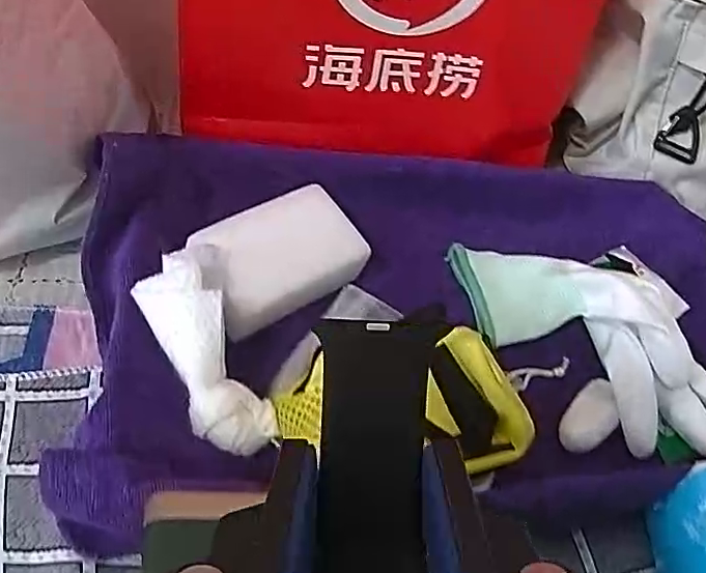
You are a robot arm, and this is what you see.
sensor-to-point x=488, y=51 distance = 0.32 m
point x=105, y=76 distance to camera = 0.30 m
measured distance the purple towel near x=646, y=221 to point x=156, y=164 = 0.30 m
shallower of point x=235, y=18 and the purple towel near x=646, y=221 = Point x=235, y=18
point x=77, y=462 distance from lens = 0.20 m
